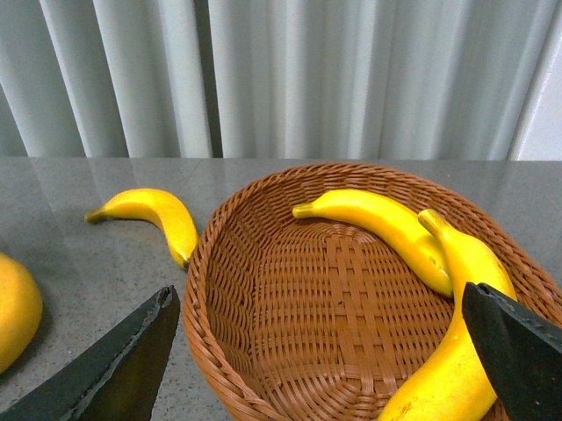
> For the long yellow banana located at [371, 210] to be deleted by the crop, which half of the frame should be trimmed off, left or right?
right
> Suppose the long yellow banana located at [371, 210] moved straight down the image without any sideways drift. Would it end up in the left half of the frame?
no
